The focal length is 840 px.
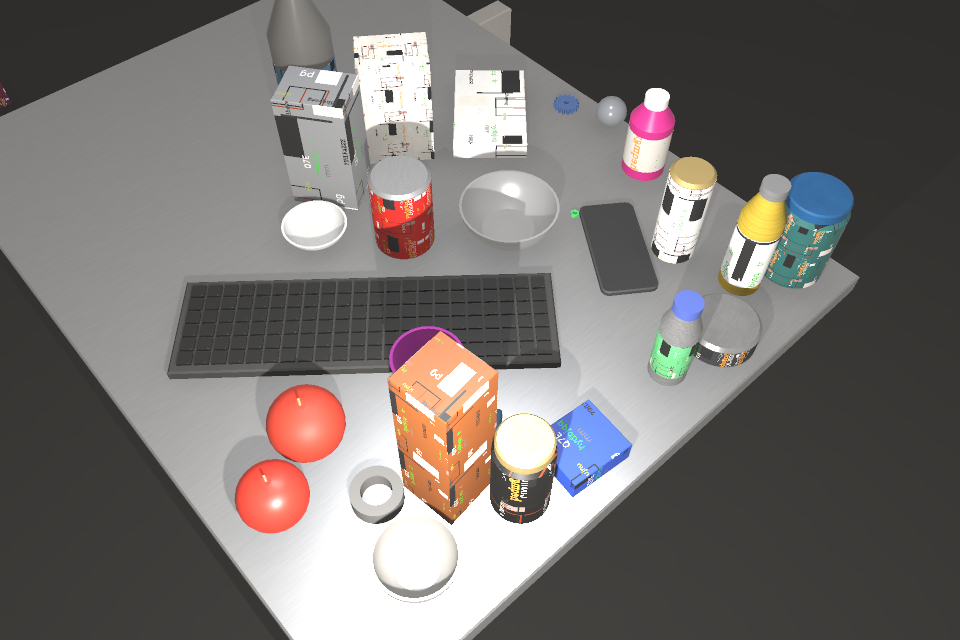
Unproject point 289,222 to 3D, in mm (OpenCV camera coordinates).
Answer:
(-240, -123, 1055)

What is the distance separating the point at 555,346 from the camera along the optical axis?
0.942 metres

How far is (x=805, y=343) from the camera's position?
6.746ft

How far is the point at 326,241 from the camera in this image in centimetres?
104.8

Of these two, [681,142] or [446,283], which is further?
[681,142]

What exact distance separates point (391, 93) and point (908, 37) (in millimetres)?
2435

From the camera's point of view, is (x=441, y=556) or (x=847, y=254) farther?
(x=847, y=254)

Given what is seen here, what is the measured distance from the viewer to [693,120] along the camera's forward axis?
2551 mm

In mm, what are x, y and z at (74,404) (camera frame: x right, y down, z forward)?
(-939, 196, 1942)

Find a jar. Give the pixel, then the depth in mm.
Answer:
(810, 229), 925 mm

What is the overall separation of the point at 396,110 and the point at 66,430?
1284 mm

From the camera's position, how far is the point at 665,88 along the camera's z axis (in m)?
2.642

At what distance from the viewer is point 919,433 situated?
190.8 cm

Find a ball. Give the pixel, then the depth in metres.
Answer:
(611, 111), 1.152 metres

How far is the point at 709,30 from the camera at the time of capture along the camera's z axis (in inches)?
111.30

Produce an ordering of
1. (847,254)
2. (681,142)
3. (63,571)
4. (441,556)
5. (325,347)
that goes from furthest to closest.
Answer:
(681,142), (847,254), (63,571), (325,347), (441,556)

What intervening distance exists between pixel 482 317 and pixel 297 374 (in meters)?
0.218

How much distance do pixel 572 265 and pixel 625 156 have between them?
18.9cm

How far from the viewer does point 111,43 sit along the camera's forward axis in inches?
108.91
